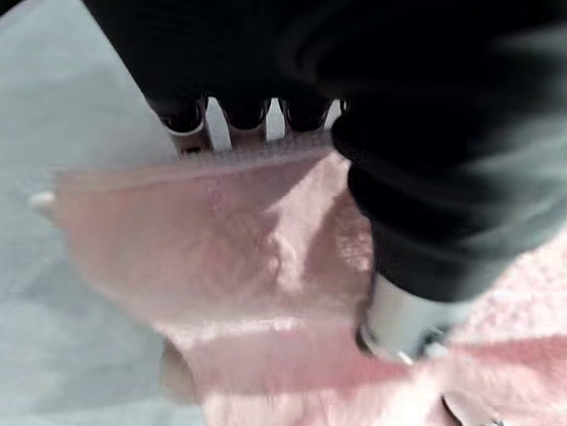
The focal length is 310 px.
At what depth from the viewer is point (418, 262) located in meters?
0.07

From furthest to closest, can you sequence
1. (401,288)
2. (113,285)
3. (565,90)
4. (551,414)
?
(551,414)
(113,285)
(401,288)
(565,90)

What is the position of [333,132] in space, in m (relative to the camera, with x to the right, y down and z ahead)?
(0.013, -0.021, 0.085)

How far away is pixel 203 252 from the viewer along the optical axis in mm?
144

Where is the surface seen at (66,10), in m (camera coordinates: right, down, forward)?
(-0.098, -0.091, 0.145)

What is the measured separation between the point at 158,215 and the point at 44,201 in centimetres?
8.3

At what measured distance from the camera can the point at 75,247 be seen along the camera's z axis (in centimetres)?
14.8

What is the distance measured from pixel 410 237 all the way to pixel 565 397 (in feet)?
0.67

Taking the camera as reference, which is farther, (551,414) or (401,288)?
(551,414)

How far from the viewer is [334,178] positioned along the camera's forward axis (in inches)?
5.19

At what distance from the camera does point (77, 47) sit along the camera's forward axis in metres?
0.15

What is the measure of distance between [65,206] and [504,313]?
22.0 centimetres

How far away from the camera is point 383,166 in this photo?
0.210 ft

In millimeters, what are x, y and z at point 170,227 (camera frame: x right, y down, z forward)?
(-53, 7, 145)

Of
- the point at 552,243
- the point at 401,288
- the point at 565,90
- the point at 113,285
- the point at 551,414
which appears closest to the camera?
the point at 565,90

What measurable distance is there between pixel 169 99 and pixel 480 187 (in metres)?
0.09

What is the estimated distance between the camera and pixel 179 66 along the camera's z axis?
0.08m

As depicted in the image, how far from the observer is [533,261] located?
5.08 inches

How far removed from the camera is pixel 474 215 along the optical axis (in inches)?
2.21

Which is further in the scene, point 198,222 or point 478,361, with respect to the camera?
point 478,361

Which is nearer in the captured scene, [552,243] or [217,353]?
[552,243]

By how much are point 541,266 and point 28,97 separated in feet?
0.83

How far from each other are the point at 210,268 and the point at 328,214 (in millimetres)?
59
